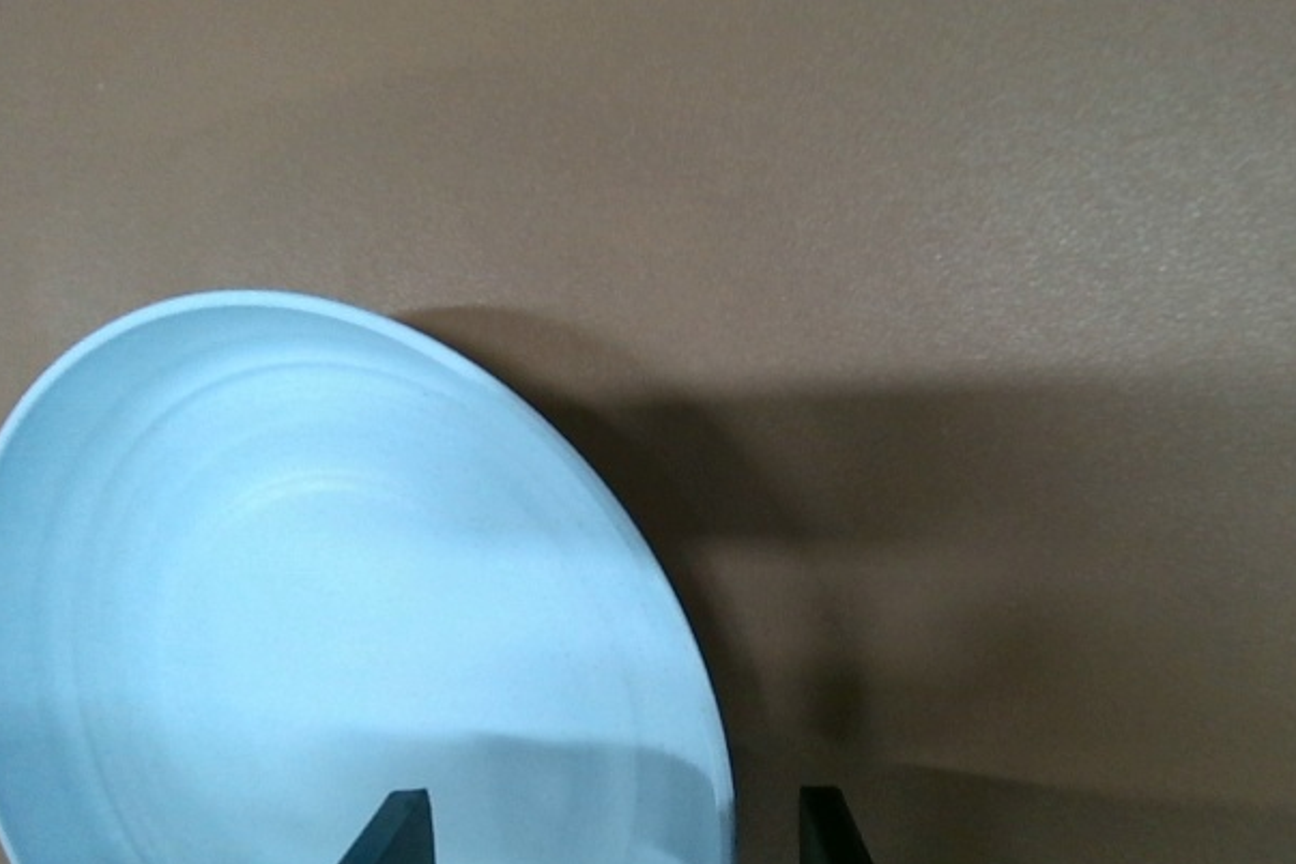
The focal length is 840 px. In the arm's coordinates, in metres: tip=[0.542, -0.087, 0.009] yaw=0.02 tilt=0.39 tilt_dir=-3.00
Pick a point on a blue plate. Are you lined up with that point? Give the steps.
Blue plate: pixel (321, 665)
Spot straight below the gripper: (640, 790)
Offset right in the image ≈ -0.084 m
Offset up in the image ≈ 0.018 m
Image right, in the arm's axes = (cos(yaw), sin(yaw)) = (cos(0.02), sin(0.02)) = (1.000, 0.020)
Image up, in the arm's axes = (-sin(yaw), cos(yaw)) = (-0.020, 1.000)
Move = offset right * image right + offset up * image up = -0.084 * (1.000, 0.020) + 0.018 * (-0.020, 1.000) = (-0.084, 0.016) m
Target = tip + move = (0.542, -0.087) + (-0.084, 0.016) = (0.458, -0.071) m
Distance to move = sqrt((-0.084)^2 + 0.016^2) = 0.086 m
Lined up (within 0.02 m)? 0.086 >= 0.02, so no
